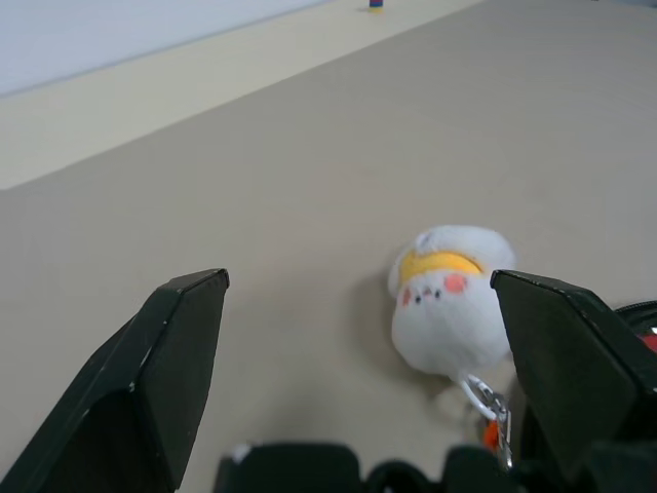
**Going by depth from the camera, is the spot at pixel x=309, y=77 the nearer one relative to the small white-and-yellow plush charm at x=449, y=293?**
no

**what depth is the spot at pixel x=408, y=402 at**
approximately 17.5 centimeters

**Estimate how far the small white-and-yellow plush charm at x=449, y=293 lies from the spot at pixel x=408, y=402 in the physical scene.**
approximately 5.4 centimeters

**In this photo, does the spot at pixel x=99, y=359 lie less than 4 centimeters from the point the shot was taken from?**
no

